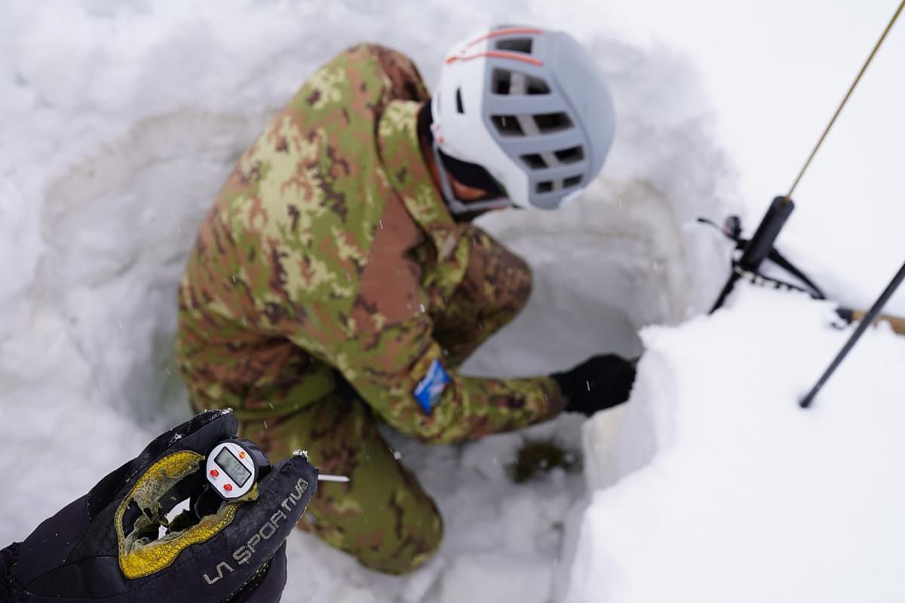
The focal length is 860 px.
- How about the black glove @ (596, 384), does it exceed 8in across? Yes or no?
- no
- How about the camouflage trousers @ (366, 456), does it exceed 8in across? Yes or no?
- yes
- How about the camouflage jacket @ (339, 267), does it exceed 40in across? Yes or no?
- no
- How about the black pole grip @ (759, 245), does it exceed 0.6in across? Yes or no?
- yes
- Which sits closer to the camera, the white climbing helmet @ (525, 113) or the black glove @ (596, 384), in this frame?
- the white climbing helmet
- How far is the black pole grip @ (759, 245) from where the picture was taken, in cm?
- 131.1cm
